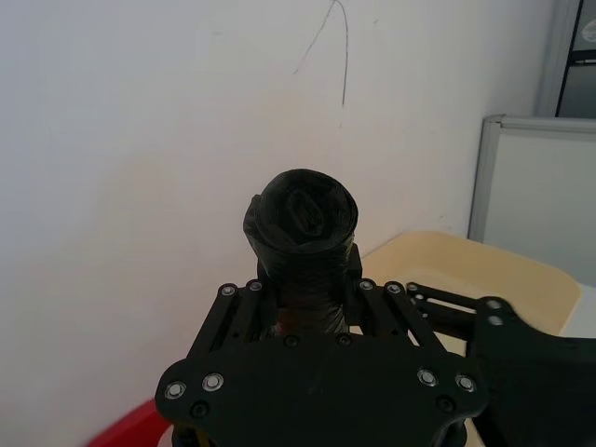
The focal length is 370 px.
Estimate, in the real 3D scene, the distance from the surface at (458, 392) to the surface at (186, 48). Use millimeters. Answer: 286
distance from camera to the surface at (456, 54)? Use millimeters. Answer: 559
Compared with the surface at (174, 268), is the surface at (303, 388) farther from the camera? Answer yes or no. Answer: no
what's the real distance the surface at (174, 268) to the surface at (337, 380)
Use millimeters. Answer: 271
